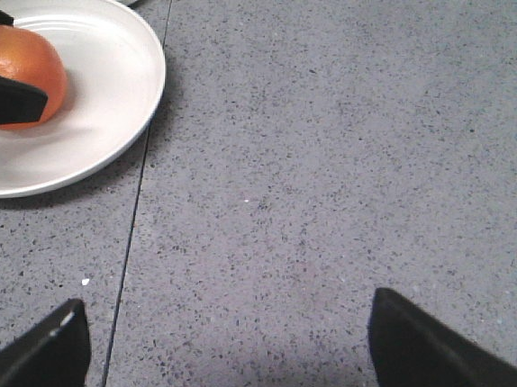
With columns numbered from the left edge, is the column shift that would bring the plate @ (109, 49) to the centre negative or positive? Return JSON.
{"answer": "positive"}
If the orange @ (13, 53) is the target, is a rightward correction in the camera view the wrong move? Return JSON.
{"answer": "yes"}
